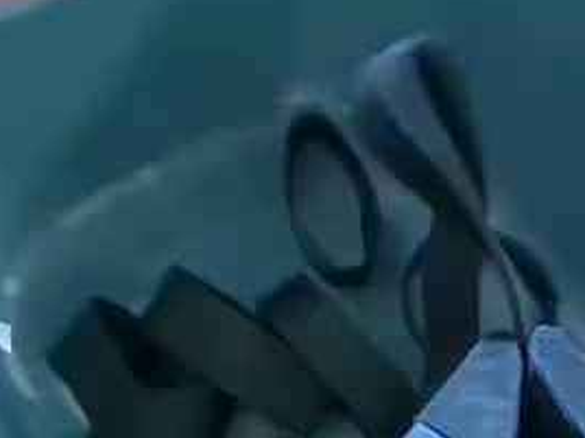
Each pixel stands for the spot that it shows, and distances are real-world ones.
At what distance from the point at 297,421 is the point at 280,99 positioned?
10.3cm

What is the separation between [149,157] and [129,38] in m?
0.05

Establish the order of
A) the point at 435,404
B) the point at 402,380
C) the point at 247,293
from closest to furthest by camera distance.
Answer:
the point at 435,404 < the point at 402,380 < the point at 247,293

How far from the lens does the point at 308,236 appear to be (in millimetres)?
224

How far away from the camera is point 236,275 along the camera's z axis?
0.725 feet

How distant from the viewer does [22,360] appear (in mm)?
213

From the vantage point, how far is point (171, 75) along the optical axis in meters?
0.21

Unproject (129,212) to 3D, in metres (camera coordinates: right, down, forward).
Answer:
(-0.047, -0.002, 0.230)

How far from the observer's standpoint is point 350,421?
19.6cm

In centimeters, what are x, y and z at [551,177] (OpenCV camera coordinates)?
(7.8, -1.3, 20.6)

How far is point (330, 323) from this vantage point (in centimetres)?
19.9

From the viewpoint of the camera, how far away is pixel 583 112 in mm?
183

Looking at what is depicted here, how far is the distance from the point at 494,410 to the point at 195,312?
139 mm

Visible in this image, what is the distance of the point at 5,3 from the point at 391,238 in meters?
0.12

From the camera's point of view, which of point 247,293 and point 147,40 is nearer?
point 147,40

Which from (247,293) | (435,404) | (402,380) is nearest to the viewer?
(435,404)

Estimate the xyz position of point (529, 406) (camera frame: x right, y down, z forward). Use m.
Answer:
(0.029, 0.023, 0.082)

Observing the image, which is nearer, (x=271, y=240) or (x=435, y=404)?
(x=435, y=404)

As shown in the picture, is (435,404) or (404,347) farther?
(404,347)

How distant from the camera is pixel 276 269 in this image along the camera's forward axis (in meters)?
0.22

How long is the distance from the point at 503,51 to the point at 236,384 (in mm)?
118

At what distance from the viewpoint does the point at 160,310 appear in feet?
0.67
